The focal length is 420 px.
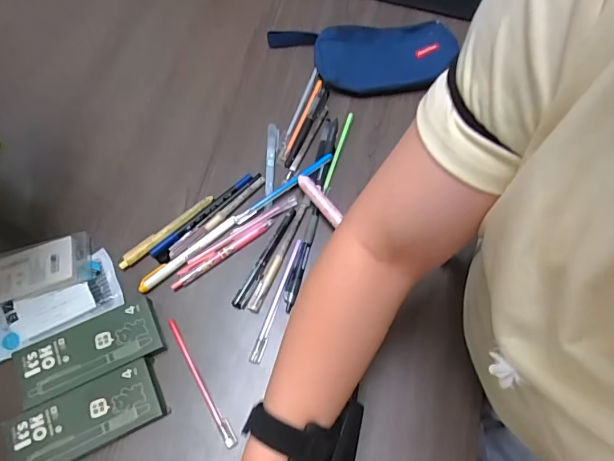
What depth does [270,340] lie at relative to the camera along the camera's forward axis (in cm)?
47.4

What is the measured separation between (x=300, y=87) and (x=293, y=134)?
0.518 ft

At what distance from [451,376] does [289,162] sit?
0.335 metres

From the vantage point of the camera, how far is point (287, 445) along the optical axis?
0.290 metres

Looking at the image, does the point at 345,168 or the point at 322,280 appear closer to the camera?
the point at 322,280

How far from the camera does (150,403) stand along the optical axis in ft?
1.433

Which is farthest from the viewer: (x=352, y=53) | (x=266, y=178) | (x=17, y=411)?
(x=352, y=53)

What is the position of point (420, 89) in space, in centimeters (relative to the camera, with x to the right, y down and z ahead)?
(16.9, -20.8, 63.0)

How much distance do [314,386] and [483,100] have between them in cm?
21.4

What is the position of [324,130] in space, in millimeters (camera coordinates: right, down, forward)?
(26, -138, 598)

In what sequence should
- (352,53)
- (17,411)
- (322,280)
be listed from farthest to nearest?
1. (352,53)
2. (17,411)
3. (322,280)

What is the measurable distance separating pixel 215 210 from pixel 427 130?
1.149 feet

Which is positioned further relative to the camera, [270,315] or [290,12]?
[290,12]

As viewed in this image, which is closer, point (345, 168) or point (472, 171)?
point (472, 171)

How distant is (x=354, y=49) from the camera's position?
0.639 meters

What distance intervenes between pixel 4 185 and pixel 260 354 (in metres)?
0.385

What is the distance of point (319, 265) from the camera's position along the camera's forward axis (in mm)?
309

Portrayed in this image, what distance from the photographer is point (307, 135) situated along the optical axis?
598 millimetres

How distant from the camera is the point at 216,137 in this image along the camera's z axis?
60.9cm

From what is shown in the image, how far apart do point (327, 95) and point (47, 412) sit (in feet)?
1.687

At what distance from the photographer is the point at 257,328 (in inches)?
18.93

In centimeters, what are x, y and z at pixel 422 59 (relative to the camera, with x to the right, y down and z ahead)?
(17.2, -25.3, 63.2)

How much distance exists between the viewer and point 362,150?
1.907 feet
